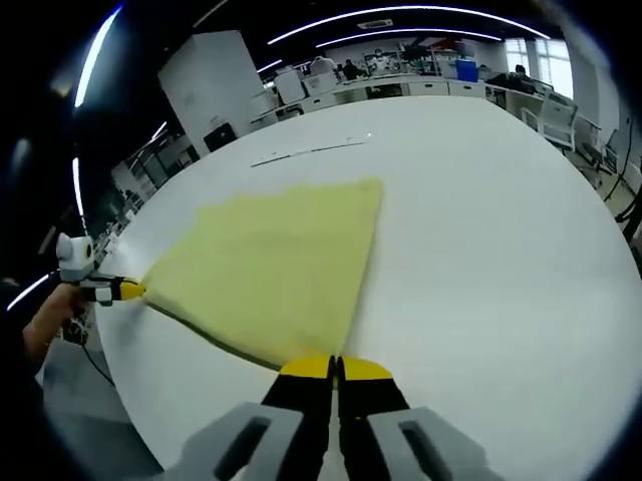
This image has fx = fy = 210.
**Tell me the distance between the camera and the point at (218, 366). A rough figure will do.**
~6 inches

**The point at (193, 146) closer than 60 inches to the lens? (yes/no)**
No

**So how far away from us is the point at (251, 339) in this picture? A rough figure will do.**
~6 inches

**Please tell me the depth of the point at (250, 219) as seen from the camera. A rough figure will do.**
~10 inches

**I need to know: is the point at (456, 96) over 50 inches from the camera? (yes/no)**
No

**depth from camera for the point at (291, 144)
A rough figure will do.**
~20 inches

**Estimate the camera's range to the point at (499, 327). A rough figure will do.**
~4 inches

